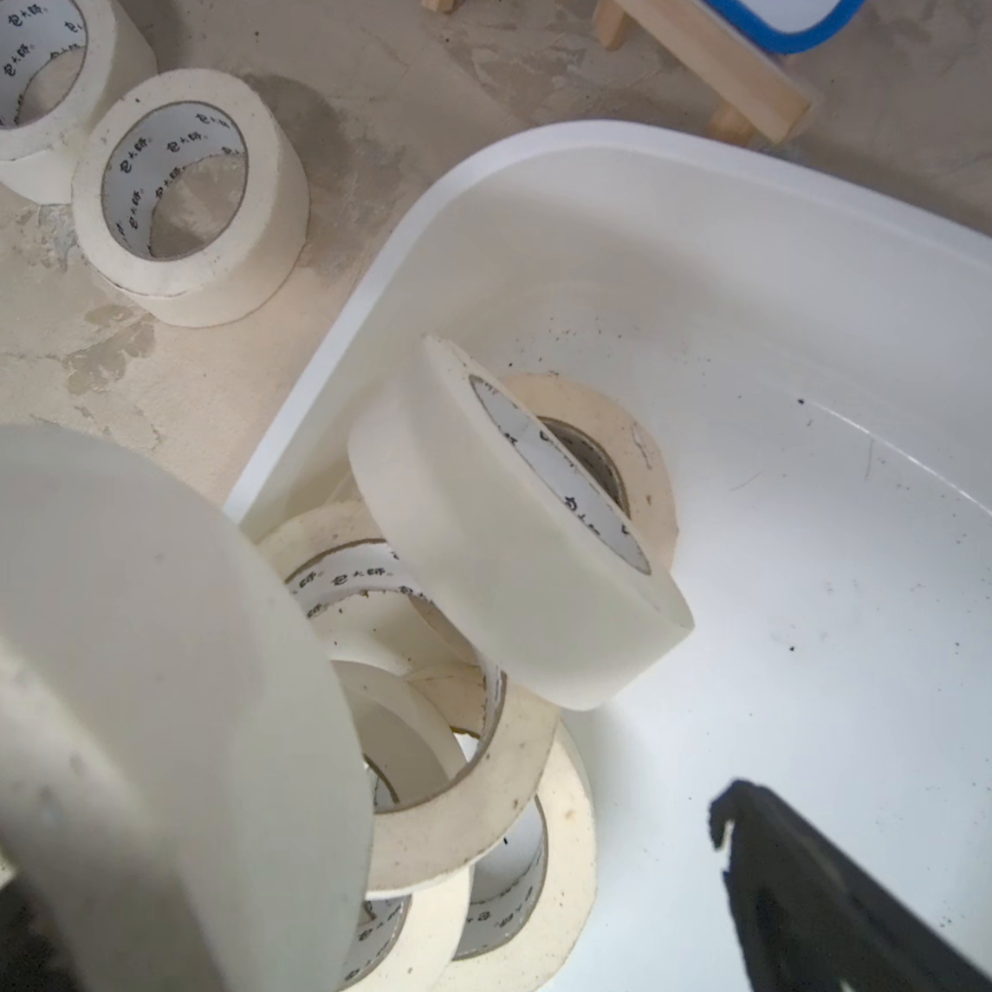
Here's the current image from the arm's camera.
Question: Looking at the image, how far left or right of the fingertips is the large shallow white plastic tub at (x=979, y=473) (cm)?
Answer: Probably 21.2 centimetres to the right.

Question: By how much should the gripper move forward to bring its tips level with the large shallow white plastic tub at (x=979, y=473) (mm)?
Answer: About 152 millimetres.

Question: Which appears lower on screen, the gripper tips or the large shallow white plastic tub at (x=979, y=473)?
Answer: The gripper tips are lower in the camera image.

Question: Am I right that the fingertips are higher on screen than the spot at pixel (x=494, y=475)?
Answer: No.

